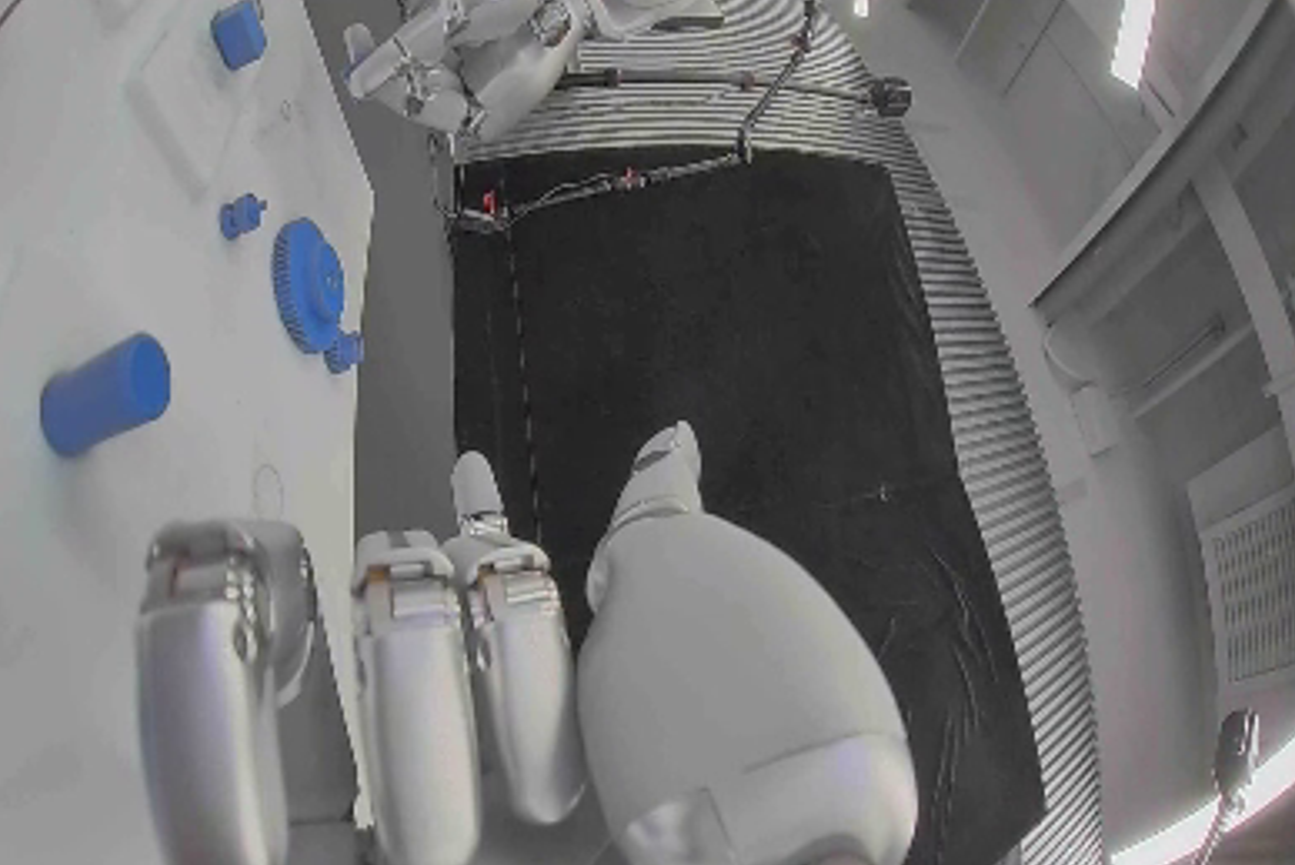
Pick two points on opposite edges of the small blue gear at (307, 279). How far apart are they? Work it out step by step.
Physical size ≈ 6.1 cm
Edges: (307, 218), (307, 352)
Size in pixels = 352 − 218 = 134 px
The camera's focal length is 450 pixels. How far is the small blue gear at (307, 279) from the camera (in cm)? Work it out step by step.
Distance from the camera = focal length × physical size ÷ size in pixels = 450 × 6.1 ÷ 134 = 20.5 cm
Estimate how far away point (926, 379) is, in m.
1.097
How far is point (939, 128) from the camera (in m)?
1.529
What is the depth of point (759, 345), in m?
1.032
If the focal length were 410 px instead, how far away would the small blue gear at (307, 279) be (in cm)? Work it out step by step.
Distance from the camera = focal length × physical size ÷ size in pixels = 410 × 6.1 ÷ 134 = 18.7 cm
